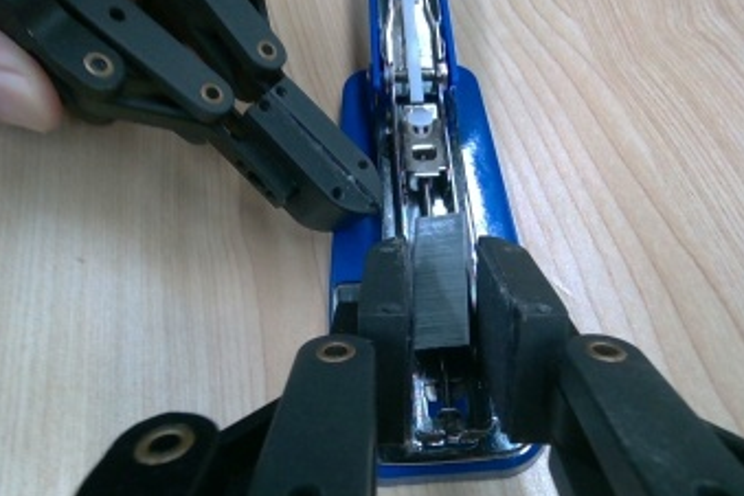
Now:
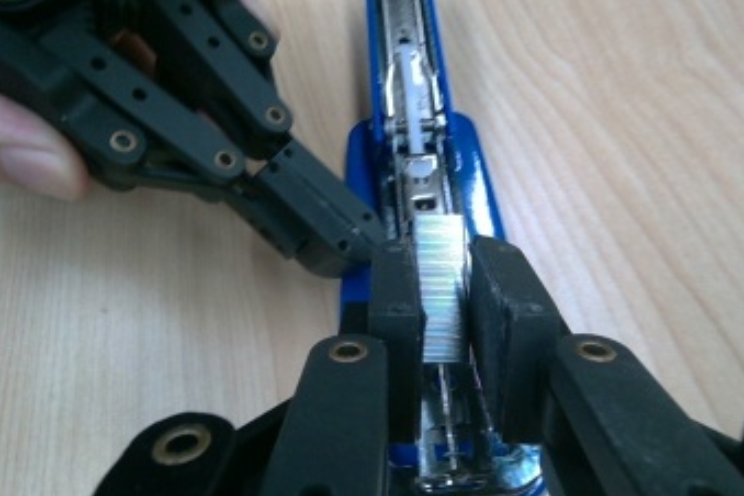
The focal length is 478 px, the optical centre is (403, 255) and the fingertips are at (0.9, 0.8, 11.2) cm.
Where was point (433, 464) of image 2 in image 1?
[427, 420]
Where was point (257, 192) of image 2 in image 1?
[246, 131]
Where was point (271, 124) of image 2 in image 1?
[262, 59]
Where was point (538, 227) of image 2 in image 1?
[539, 188]
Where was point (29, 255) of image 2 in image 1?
[0, 200]
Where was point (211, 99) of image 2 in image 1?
[198, 31]
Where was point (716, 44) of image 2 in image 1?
[728, 8]
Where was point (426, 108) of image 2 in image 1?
[428, 56]
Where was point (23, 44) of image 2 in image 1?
out of view
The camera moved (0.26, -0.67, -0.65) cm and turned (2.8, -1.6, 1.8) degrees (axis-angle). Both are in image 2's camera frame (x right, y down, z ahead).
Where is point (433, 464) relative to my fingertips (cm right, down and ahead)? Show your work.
In image 1: (427, 420)
Lens distortion: small
Without the rotation = (427, 420) rotated by (-2.8, 1.6, -1.8) degrees = (447, 446)
Shift in y = 446 - 464 = -18 px
Pixels from centre = 446 - 255 = 191 px
Depth = (focal length * move down - pixels from centre * move ahead) / shift = (478 * (-0.67) - 191 * (-0.65)) / (-18) = (-320.26 - (-124.15)) / (-18) = -196.11 / (-18) = 10.9 cm
Right of the camera = (x - centre x) * depth / focal length = (433 - 403) * 10.9 / 478 = 0.7 cm
Down from the camera = (y - centre y) * depth / focal length = (464 - 255) * 10.9 / 478 = 4.8 cm
From the fingertips = (right, down, depth) - fingertips = (0.7, 4.8, 10.9) - (0.9, 0.8, 11.2) = (-0.2, 4.0, -0.3) cm
Between the fingers? no
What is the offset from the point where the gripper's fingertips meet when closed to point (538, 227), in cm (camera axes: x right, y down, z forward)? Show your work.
In image 1: (539, 188)
Lens distortion: small
Without the rotation = (539, 188) rotated by (-2.8, 1.6, -1.8) degrees = (551, 207)
Shift in y = 207 - 227 = -20 px
Pixels from centre = 207 - 255 = -48 px
Depth = (focal length * move down - pixels from centre * move ahead) / shift = (478 * (-0.67) - (-48) * (-0.65)) / (-20) = (-320.26 - 31.2) / (-20) = -351.46 / (-20) = 17.6 cm
Right of the camera = (x - centre x) * depth / focal length = (538 - 403) * 17.6 / 478 = 5.0 cm
Down from the camera = (y - centre y) * depth / focal length = (227 - 255) * 17.6 / 478 = -1.0 cm
From the fingertips = (right, down, depth) - fingertips = (5.0, -1.0, 17.6) - (0.9, 0.8, 11.2) = (4.1, -1.8, 6.4) cm
Between the fingers? no
